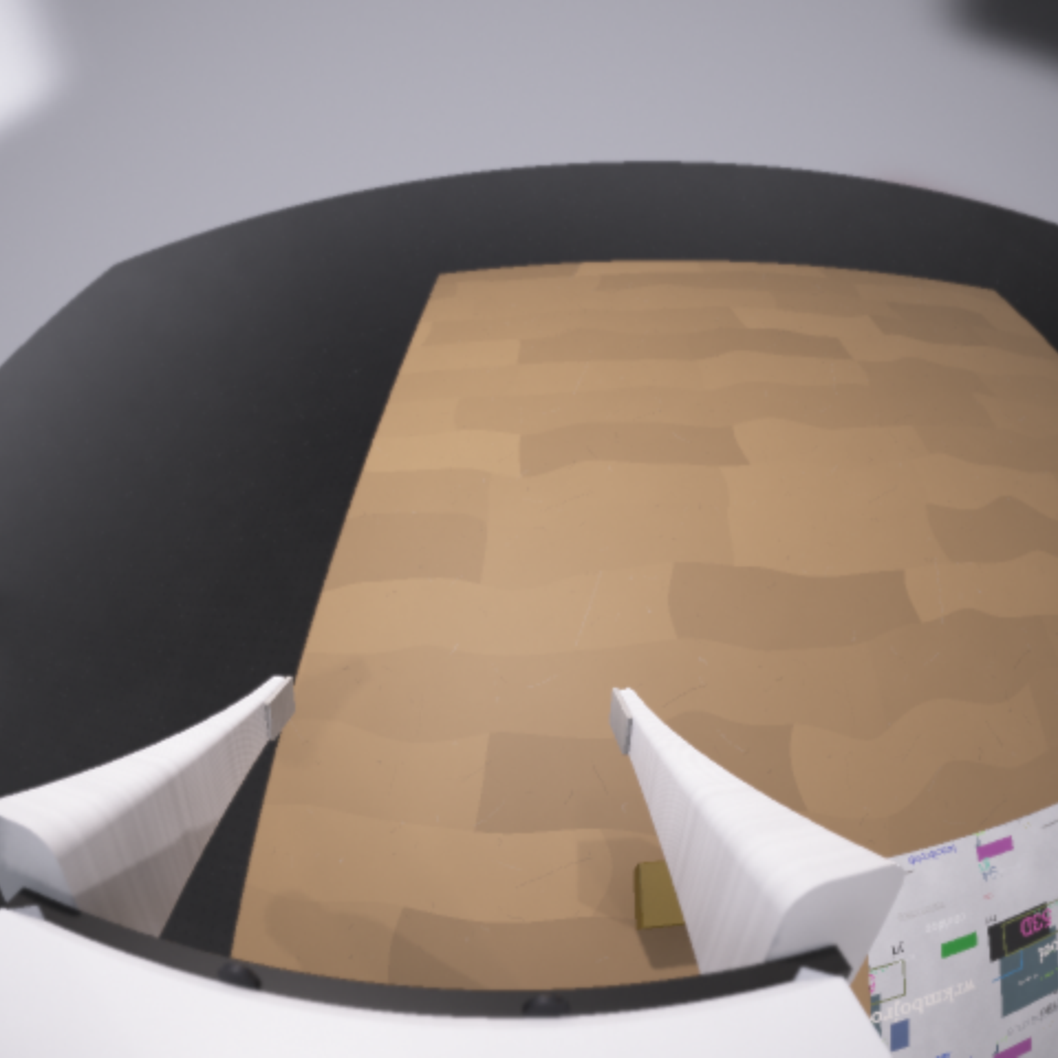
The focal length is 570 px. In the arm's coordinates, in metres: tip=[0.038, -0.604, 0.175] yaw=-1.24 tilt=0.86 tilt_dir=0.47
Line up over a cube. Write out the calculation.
Cube: at (655, 898)
Spot straight below the gripper: (509, 816)
Offset right in the image ≈ 0.063 m
Offset up in the image ≈ -0.048 m
Image right, in the arm's axes = (cos(yaw), sin(yaw)) = (cos(-1.24), sin(-1.24)) = (0.325, -0.946)
Image up, in the arm's axes = (-sin(yaw), cos(yaw)) = (0.946, 0.325)
Move = offset right × image right + offset up × image up = 0.063 × (0.325, -0.946) + (-0.048) × (0.946, 0.325) = (-0.025, -0.075) m
New position = tip + move = (0.038, -0.604) + (-0.025, -0.075) = (0.013, -0.679) m
Length of the move = √((-0.025)² + (-0.075)²) = 0.079 m
Lined up before moving (within 0.02 m)? 0.079 ≥ 0.02, so no
